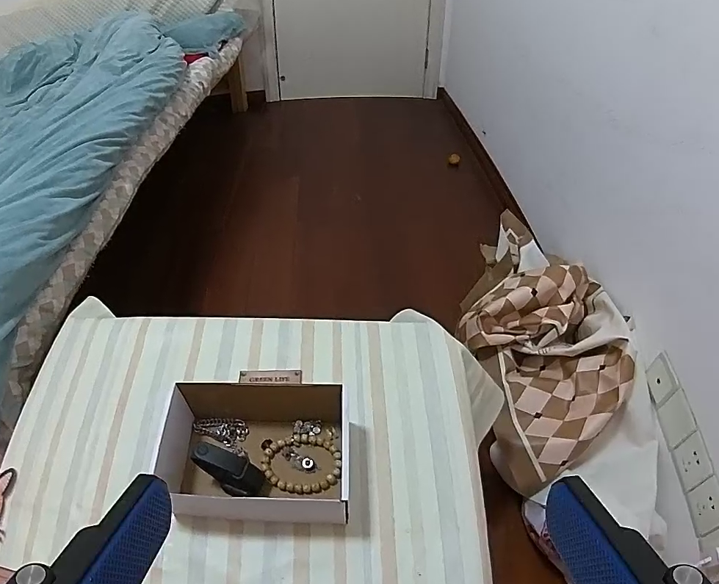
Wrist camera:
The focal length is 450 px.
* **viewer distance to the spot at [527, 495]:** 74.5 cm
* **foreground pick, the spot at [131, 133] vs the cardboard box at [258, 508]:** The cardboard box at [258, 508]
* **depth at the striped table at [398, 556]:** 36.9 cm
